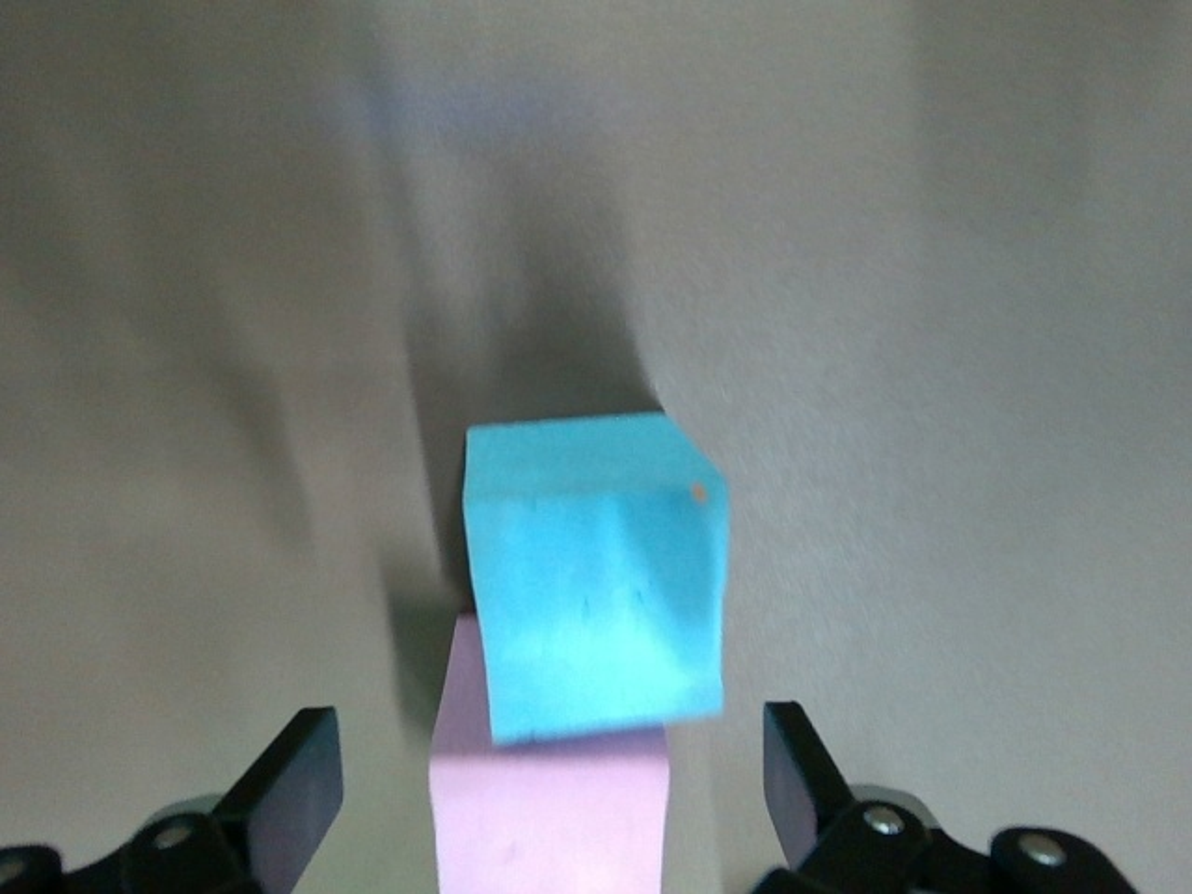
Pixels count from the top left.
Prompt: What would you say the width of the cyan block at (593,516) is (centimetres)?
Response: ~5.8 cm.

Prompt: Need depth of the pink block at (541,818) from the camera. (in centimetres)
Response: ~17.8 cm.

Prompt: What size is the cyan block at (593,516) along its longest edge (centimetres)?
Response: ~8.3 cm.

